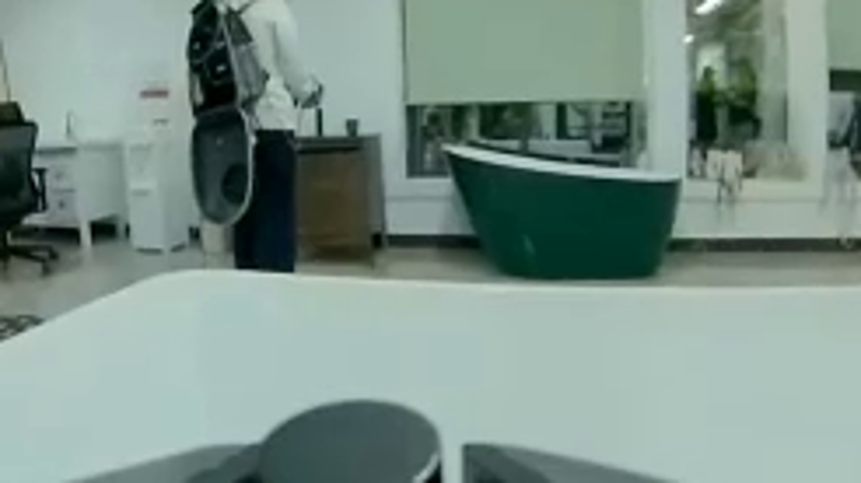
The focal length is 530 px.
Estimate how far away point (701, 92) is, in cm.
297.9
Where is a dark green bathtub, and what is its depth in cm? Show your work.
Pixel: (547, 215)
Endpoints: (465, 207), (670, 237)
Size in the image = √((670 − 465)² + (237 − 207)²) = 207 px
Real size ≈ 106.6 cm
Depth = focal length × real size ÷ size in the image = 530 × 106.6 ÷ 207 = 272.9 cm
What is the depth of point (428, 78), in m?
3.396
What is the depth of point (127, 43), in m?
3.812
